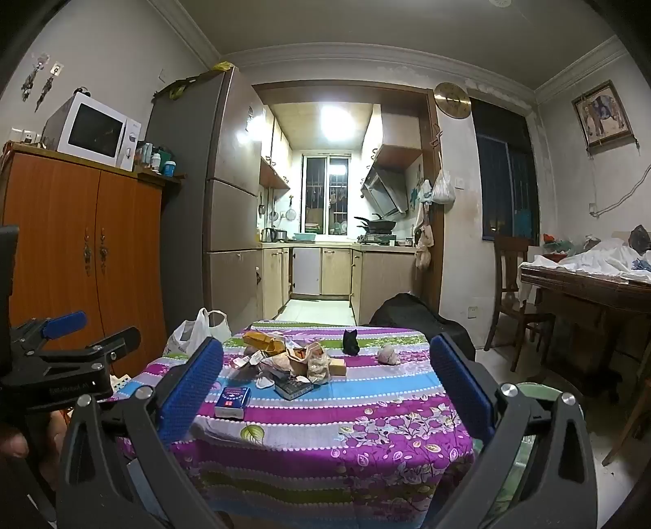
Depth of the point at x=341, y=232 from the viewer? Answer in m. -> 4.056 metres
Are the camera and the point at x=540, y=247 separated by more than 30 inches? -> Yes
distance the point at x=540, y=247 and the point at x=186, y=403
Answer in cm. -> 256.4 centimetres
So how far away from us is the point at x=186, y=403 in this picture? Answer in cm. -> 7.7 centimetres
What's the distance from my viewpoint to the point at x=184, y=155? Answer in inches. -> 41.6 inches
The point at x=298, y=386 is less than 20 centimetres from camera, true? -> No
